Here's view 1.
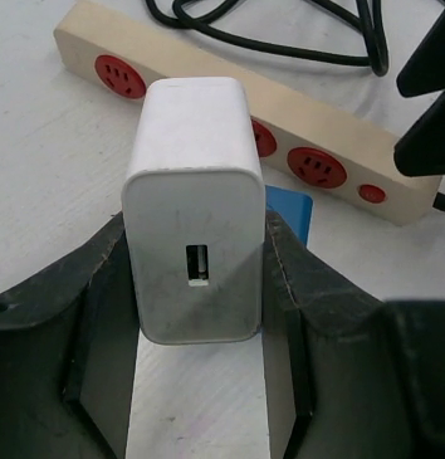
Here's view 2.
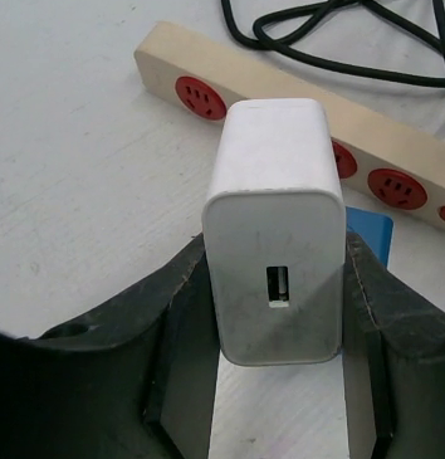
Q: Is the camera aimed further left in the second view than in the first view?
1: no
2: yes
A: 2
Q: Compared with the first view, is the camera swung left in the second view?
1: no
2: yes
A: 2
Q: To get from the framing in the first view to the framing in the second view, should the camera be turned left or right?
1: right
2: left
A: 2
